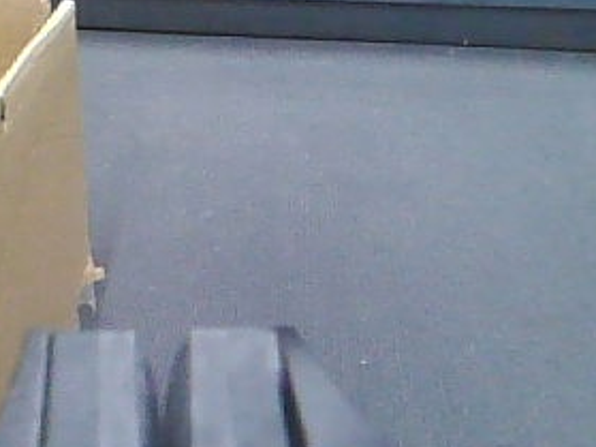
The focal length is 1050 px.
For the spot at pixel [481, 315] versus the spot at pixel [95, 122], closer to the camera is the spot at pixel [481, 315].
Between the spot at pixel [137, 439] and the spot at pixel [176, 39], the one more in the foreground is the spot at pixel [137, 439].
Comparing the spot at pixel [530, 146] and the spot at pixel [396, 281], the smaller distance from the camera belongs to the spot at pixel [396, 281].
